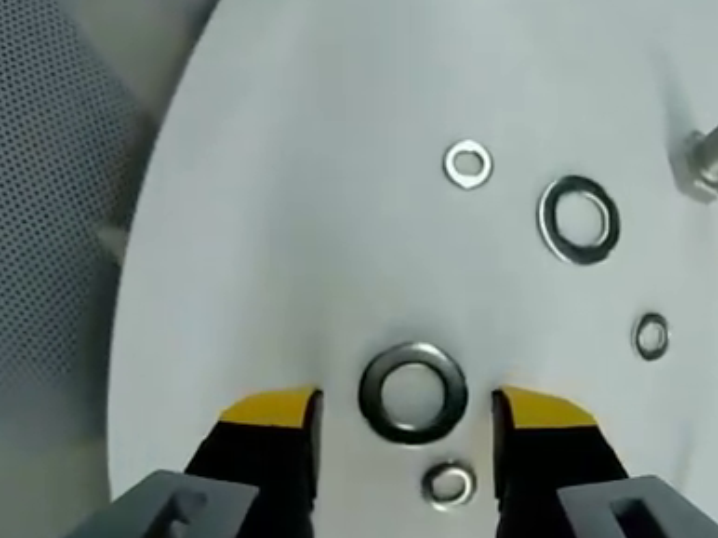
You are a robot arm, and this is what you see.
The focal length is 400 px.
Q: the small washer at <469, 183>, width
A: 18 millimeters
